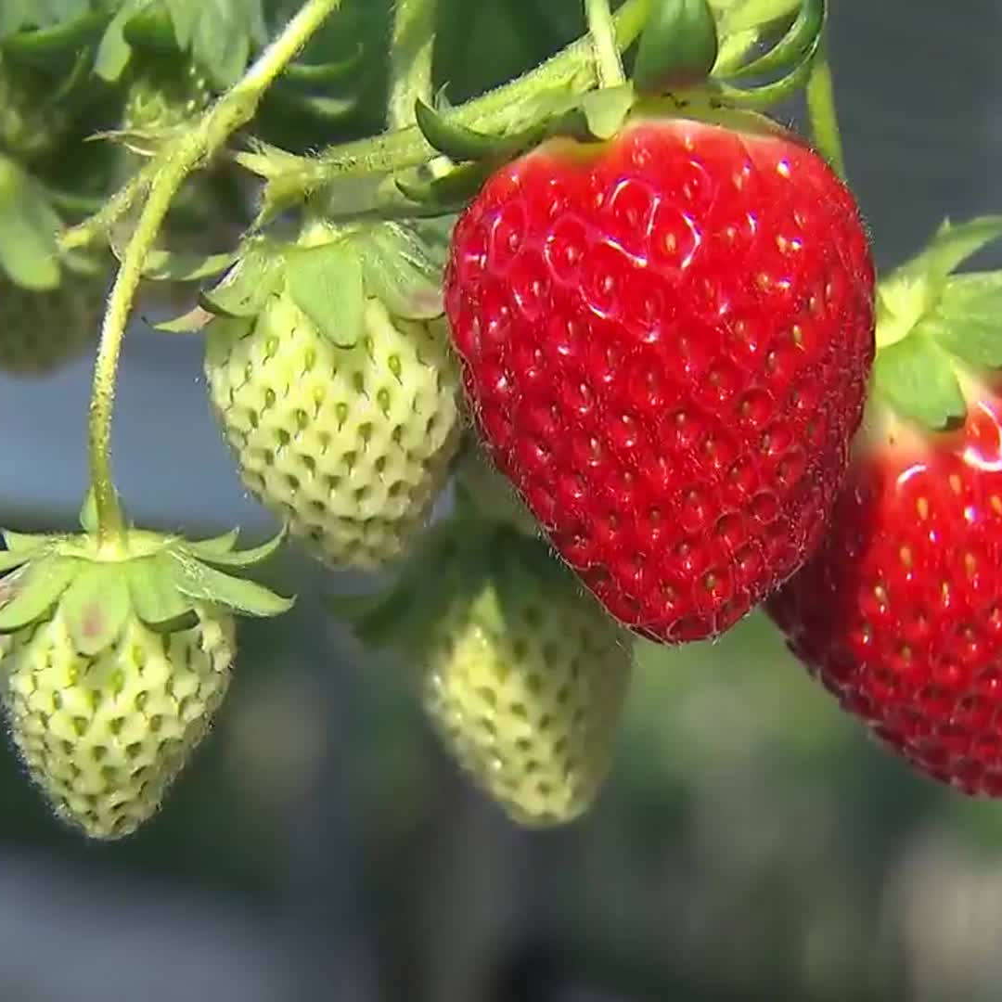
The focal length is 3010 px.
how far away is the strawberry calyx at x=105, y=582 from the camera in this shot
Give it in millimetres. About 250 millimetres from the camera.
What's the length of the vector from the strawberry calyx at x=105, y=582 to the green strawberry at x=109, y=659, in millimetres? ~6 millimetres
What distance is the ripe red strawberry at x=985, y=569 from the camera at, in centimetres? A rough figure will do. 27 centimetres or so.
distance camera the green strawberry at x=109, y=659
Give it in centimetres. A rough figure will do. Close to 25 centimetres.
